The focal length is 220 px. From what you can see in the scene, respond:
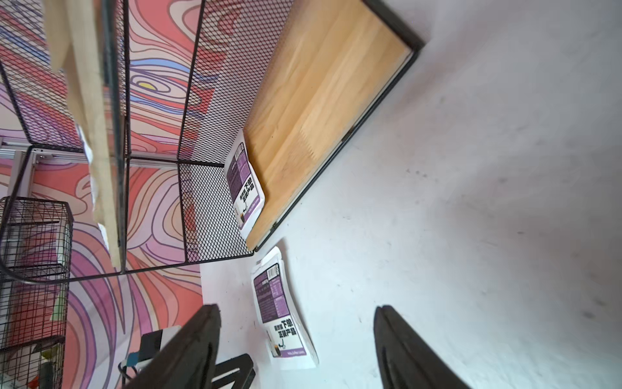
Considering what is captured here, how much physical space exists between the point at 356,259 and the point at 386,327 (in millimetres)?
104

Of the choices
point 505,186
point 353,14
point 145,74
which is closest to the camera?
point 505,186

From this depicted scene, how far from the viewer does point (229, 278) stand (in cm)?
43.4

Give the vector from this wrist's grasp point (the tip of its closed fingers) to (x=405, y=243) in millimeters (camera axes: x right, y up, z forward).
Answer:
(73, 18, 58)

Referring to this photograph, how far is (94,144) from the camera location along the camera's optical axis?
0.123m

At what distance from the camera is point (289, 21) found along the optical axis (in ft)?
0.779

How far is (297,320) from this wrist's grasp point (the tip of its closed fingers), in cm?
16.4

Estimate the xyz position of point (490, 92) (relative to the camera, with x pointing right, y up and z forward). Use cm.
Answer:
(10.3, 5.1, 11.8)

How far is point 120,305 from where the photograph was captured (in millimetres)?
544

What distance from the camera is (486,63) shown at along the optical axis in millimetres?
119

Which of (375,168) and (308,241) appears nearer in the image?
(375,168)

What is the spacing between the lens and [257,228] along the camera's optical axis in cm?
30.5

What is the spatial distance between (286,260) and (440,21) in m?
0.248

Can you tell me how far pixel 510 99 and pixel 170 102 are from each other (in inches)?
25.67

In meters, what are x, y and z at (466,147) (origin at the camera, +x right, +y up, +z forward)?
(0.096, 0.025, 0.126)

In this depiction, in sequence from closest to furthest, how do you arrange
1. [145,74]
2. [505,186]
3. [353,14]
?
1. [505,186]
2. [353,14]
3. [145,74]

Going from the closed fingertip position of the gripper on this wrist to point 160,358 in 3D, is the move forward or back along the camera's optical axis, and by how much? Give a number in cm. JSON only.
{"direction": "back", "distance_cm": 3.0}

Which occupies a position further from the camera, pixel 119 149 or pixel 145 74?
pixel 145 74

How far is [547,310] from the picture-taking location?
3.97 inches

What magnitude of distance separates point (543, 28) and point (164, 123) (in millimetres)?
720

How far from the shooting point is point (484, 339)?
0.389 ft

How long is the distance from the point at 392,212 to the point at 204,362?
139 mm

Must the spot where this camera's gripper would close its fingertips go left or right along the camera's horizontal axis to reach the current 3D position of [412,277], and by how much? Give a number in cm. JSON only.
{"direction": "right", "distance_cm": 7.5}

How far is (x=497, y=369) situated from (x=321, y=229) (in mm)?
145

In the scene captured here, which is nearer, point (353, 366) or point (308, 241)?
point (353, 366)

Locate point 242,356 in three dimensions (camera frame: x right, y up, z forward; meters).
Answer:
(-0.068, -0.174, 0.251)

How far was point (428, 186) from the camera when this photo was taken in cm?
14.2
